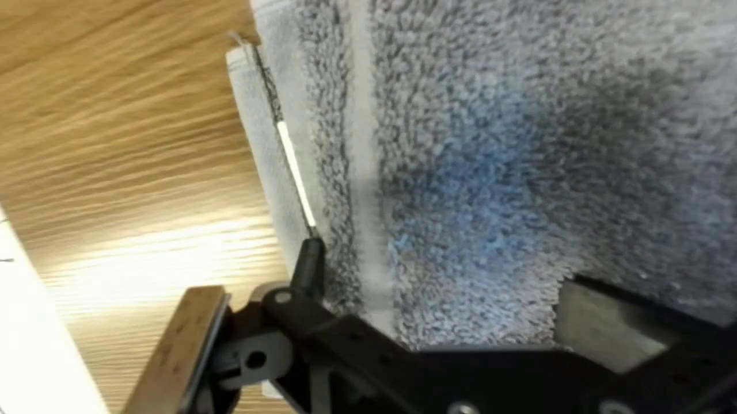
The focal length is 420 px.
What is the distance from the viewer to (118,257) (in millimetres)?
209

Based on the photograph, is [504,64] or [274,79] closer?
[504,64]

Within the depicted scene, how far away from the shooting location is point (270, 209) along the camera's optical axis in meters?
0.161

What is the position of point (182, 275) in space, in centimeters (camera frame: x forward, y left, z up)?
(19.7, 8.6, -3.2)

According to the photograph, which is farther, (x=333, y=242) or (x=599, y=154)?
(x=333, y=242)

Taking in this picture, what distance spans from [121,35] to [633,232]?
0.635ft

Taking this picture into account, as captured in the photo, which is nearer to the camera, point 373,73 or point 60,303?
point 373,73

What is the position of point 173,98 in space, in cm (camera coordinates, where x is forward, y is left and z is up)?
(16.5, 7.6, 4.3)

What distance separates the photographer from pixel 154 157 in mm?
179

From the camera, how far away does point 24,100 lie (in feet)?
0.638

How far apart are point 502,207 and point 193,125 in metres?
0.120

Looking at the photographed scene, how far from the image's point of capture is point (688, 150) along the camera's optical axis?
0.116 meters

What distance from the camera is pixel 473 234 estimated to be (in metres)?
0.140

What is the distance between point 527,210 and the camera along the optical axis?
135 millimetres

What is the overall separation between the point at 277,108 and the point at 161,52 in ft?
0.175

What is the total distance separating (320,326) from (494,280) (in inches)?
2.82

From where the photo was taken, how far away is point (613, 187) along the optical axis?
12.6 cm

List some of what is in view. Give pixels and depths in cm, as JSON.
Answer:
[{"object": "towel", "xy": [490, 144], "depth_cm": 13.1}]
